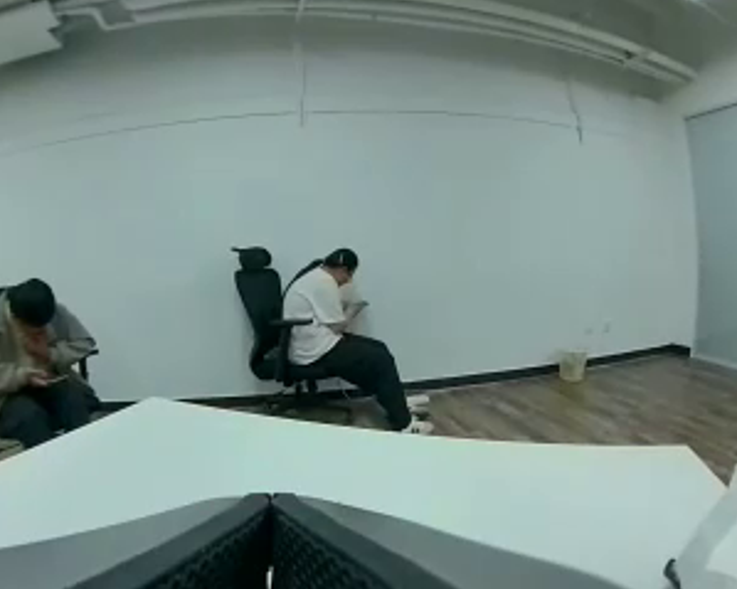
Roughly how far is the surface at (x=60, y=40) from the surface at (x=62, y=163) in the actual scene? It comes to 3.0 feet.
Taking depth into account, what's the distance between the surface at (x=614, y=420) and the surface at (x=38, y=267)? Looks like 13.3 feet.
How far does the surface at (x=614, y=420) lie from the point of view of this shot? Estimated at 7.3 feet.
Quick one: depth of the surface at (x=193, y=176)? 7.5 feet or so.
is the surface at (x=60, y=40) closer than 2.3 feet to the camera no
how far away is the surface at (x=6, y=139) from the camera in this shot Estimated at 6.0 feet.
Camera-to-surface at (x=38, y=60) range? Its depth is about 6.1 feet.
